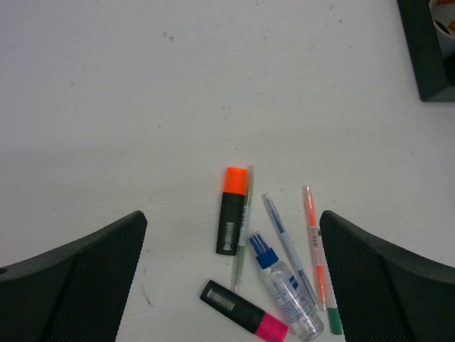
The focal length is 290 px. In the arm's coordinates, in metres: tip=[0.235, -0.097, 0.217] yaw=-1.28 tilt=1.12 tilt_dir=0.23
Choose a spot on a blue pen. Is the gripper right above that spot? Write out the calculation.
Blue pen: pixel (284, 237)
Spot straight below the gripper: (213, 251)
Gap right in the picture ≈ 0.085 m
Gap up in the picture ≈ 0.016 m
Picture right, in the arm's axes = (cos(yaw), sin(yaw)) = (cos(-1.28), sin(-1.28)) = (0.287, -0.958)
Picture up, in the arm's axes = (-sin(yaw), cos(yaw)) = (0.958, 0.287)
Move = gap right × picture right + gap up × picture up = 0.085 × (0.287, -0.958) + 0.016 × (0.958, 0.287) = (0.040, -0.077) m
Goal = tip + move = (0.235, -0.097) + (0.040, -0.077) = (0.275, -0.174) m
Length of the move = √(0.040² + (-0.077)²) = 0.087 m
Lined up (within 0.02 m)? 0.087 ≥ 0.02, so no
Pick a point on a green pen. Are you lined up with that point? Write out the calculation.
Green pen: pixel (243, 236)
Spot straight below the gripper: (213, 251)
Gap right in the picture ≈ 0.034 m
Gap up in the picture ≈ 0.017 m
Picture right, in the arm's axes = (cos(yaw), sin(yaw)) = (cos(-1.28), sin(-1.28)) = (0.287, -0.958)
Picture up, in the arm's axes = (-sin(yaw), cos(yaw)) = (0.958, 0.287)
Move = gap right × picture right + gap up × picture up = 0.034 × (0.287, -0.958) + 0.017 × (0.958, 0.287) = (0.026, -0.028) m
Goal = tip + move = (0.235, -0.097) + (0.026, -0.028) = (0.261, -0.125) m
Length of the move = √(0.026² + (-0.028)²) = 0.038 m
Lined up (within 0.02 m)? 0.038 ≥ 0.02, so no
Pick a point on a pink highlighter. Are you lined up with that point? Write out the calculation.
Pink highlighter: pixel (228, 303)
Spot straight below the gripper: (213, 251)
Gap right in the picture ≈ 0.017 m
Gap up in the picture ≈ -0.056 m
Picture right, in the arm's axes = (cos(yaw), sin(yaw)) = (cos(-1.28), sin(-1.28)) = (0.287, -0.958)
Picture up, in the arm's axes = (-sin(yaw), cos(yaw)) = (0.958, 0.287)
Move = gap right × picture right + gap up × picture up = 0.017 × (0.287, -0.958) + (-0.056) × (0.958, 0.287) = (-0.049, -0.032) m
Goal = tip + move = (0.235, -0.097) + (-0.049, -0.032) = (0.186, -0.129) m
Length of the move = √((-0.049)² + (-0.032)²) = 0.059 m
Lined up (within 0.02 m)? 0.059 ≥ 0.02, so no
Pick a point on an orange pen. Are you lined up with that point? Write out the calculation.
Orange pen: pixel (316, 248)
Spot straight below the gripper: (213, 251)
Gap right in the picture ≈ 0.125 m
Gap up in the picture ≈ 0.003 m
Picture right, in the arm's axes = (cos(yaw), sin(yaw)) = (cos(-1.28), sin(-1.28)) = (0.287, -0.958)
Picture up, in the arm's axes = (-sin(yaw), cos(yaw)) = (0.958, 0.287)
Move = gap right × picture right + gap up × picture up = 0.125 × (0.287, -0.958) + 0.003 × (0.958, 0.287) = (0.039, -0.119) m
Goal = tip + move = (0.235, -0.097) + (0.039, -0.119) = (0.274, -0.216) m
Length of the move = √(0.039² + (-0.119)²) = 0.125 m
Lined up (within 0.02 m)? 0.125 ≥ 0.02, so no
